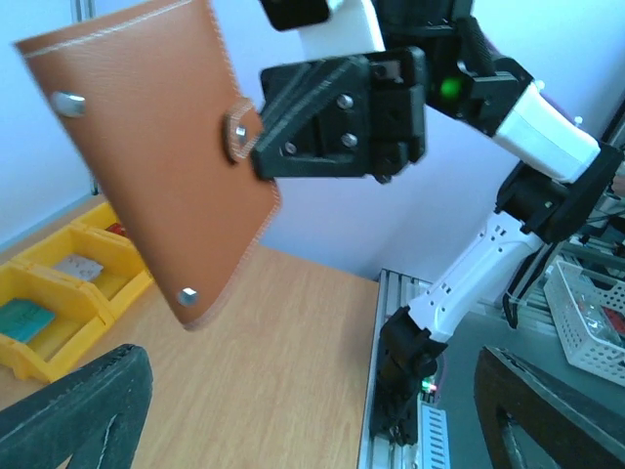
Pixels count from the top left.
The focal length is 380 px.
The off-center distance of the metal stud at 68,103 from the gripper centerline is 6.1 centimetres left.
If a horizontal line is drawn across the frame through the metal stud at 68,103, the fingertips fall below it.
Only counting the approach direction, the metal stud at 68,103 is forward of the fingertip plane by 2.7 centimetres.
